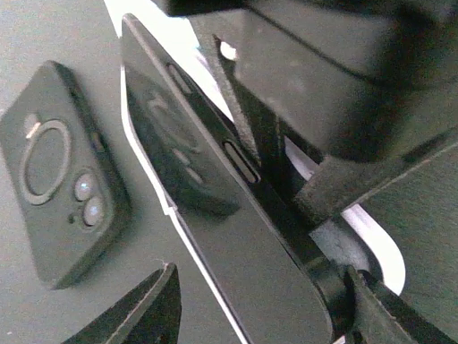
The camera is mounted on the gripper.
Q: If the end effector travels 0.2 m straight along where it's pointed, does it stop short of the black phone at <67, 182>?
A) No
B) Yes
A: A
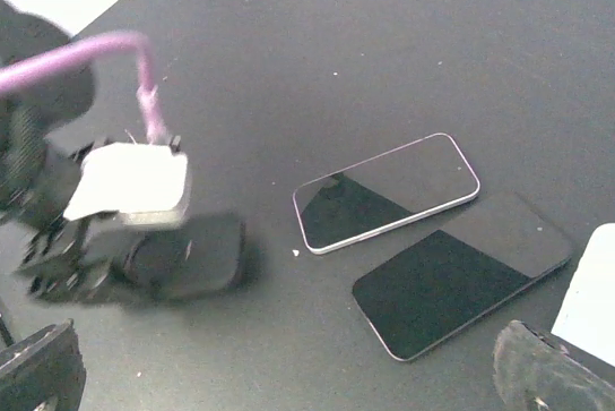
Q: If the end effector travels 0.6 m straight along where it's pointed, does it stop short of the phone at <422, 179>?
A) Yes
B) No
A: B
